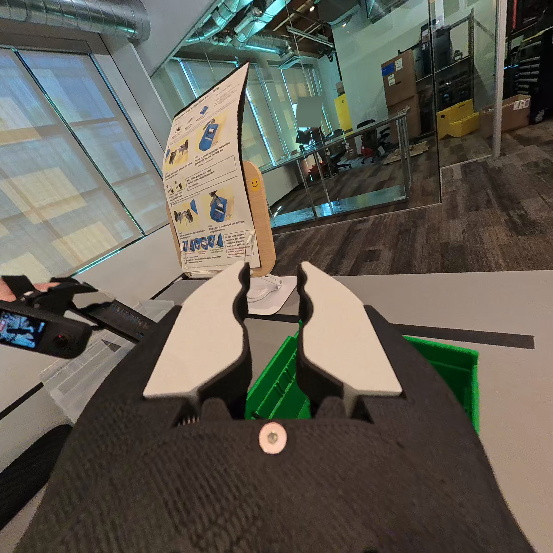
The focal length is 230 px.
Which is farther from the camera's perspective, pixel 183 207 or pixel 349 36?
pixel 349 36

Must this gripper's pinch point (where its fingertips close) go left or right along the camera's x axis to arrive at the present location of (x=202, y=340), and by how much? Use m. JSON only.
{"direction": "left", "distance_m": 0.024}

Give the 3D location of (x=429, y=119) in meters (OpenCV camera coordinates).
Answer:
(3.184, -3.262, 4.834)

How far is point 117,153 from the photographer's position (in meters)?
2.926

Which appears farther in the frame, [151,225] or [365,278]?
[151,225]

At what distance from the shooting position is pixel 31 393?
7.151ft

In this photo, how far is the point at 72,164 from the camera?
256.4 cm

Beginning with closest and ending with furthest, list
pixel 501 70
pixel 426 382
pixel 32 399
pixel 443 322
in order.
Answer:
pixel 426 382 → pixel 443 322 → pixel 32 399 → pixel 501 70

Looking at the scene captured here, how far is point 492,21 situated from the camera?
139.16 inches

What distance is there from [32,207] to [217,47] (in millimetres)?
4095

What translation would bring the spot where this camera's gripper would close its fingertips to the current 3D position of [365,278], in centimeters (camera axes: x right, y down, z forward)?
(21.5, 1.3, 41.5)

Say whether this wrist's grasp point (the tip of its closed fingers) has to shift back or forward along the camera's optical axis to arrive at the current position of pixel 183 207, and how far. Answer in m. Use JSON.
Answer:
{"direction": "forward", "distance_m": 0.444}

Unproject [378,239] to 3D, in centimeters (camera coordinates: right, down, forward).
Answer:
(96.9, -35.0, 219.7)

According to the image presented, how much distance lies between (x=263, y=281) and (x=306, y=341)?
2.139 feet

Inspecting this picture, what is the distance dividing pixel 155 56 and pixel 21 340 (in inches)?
149.49

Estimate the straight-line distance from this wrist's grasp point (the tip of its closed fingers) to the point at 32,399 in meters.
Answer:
0.947

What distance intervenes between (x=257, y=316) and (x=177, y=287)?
55.0cm

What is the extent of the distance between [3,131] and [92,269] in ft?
4.685

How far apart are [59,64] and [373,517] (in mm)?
4142

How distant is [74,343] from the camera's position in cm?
28.4

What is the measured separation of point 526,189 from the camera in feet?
6.395

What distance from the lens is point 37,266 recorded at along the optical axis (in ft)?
7.558

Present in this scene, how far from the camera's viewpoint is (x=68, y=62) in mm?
2574

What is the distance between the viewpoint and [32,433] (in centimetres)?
54.3

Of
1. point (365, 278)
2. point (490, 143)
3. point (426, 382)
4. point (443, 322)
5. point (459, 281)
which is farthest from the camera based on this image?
point (490, 143)

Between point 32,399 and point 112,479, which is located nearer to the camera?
point 112,479

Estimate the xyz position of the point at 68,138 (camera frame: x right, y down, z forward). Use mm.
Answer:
(-2279, -1511, 2548)
